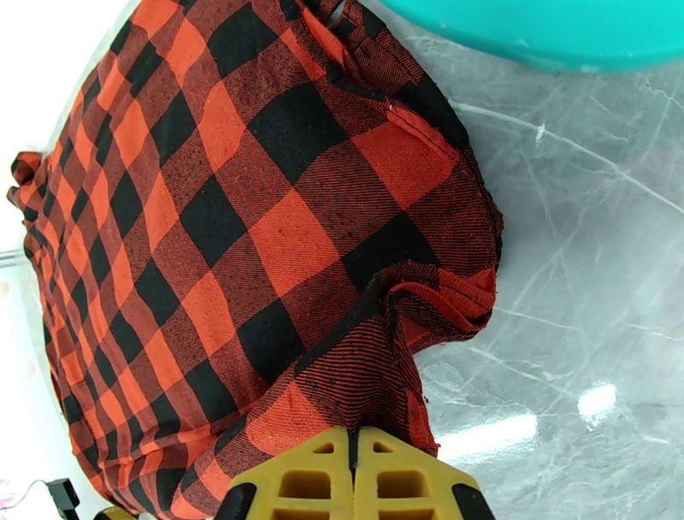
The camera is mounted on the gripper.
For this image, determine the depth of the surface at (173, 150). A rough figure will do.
193 millimeters

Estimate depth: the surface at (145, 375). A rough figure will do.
231 millimeters

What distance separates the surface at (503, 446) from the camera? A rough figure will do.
140 millimeters

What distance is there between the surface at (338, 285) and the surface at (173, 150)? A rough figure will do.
134 millimeters

